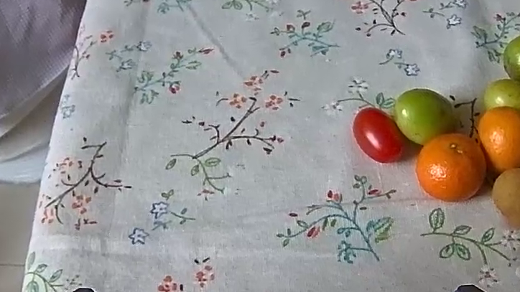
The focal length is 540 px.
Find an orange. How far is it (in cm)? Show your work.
Location: (450, 164)
Opposite edges: (451, 134), (451, 201)
Size in pixels = 201 − 134 = 67 px
True size ≈ 3.0 cm
Depth = focal length × true size ÷ size in pixels = 540 × 3.0 ÷ 67 = 24.2 cm
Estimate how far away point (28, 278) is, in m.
0.25
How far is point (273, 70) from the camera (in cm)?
30.8
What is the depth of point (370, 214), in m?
0.24
